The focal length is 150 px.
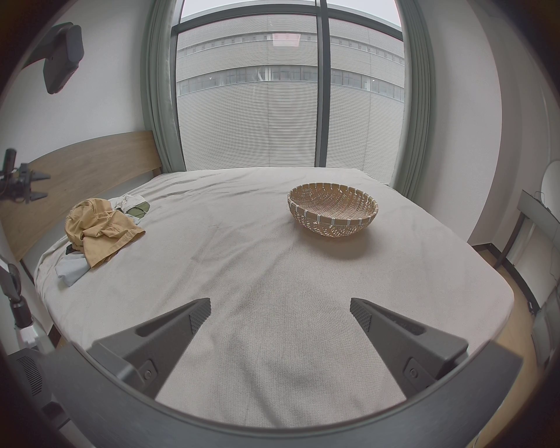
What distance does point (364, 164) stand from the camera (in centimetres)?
134.5

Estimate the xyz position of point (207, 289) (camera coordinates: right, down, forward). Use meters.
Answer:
(-0.141, 0.126, 0.264)

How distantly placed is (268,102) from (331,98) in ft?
1.851

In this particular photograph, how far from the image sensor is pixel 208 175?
110.0cm

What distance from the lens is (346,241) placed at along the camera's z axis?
1.259ft

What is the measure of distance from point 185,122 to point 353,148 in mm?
1696

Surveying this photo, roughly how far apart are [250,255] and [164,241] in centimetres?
29.2

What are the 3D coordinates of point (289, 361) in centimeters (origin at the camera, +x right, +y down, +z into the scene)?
(1.4, 18.4, 15.8)

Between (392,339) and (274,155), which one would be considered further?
(274,155)

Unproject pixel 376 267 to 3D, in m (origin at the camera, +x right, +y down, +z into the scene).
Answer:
(0.219, 0.097, 0.297)

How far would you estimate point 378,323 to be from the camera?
0.062 metres

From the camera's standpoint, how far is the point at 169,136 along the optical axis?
3.623 feet

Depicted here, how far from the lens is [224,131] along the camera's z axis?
127.0 centimetres

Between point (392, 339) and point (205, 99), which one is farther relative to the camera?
point (205, 99)

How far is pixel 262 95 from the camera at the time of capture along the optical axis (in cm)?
111.7

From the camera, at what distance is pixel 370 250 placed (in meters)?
0.349

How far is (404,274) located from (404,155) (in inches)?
57.41

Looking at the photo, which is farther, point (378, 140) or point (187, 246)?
point (378, 140)

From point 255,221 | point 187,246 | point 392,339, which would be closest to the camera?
point 392,339

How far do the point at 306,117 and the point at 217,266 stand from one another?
58.13 inches

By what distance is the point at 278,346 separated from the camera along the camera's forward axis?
0.178 metres

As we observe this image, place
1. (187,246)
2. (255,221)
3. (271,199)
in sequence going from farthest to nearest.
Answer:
(271,199), (255,221), (187,246)

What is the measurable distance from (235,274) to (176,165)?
1536 mm
